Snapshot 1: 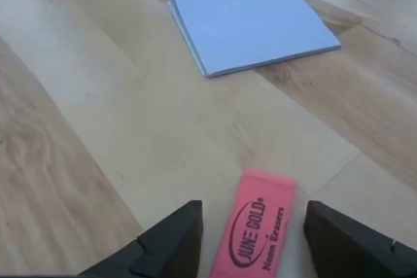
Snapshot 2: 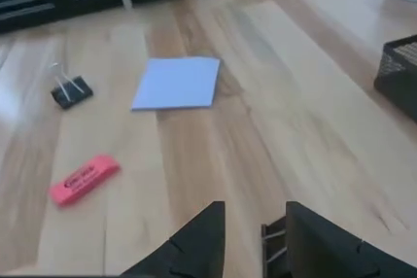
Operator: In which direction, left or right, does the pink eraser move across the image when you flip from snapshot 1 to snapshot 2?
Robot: Left
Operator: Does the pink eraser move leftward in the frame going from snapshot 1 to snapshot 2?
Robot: Yes
